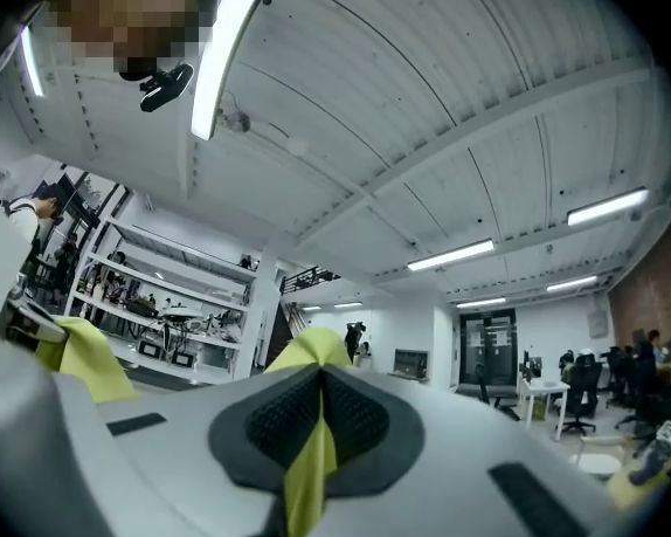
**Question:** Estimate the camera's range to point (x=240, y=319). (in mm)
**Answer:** 2104

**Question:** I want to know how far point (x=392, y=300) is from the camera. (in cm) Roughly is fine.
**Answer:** 481

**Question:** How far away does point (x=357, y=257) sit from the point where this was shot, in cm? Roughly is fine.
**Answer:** 336

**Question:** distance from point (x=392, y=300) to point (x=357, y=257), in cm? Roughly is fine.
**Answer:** 217

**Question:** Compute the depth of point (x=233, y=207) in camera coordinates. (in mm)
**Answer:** 2374

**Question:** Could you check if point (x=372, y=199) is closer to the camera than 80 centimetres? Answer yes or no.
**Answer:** No.

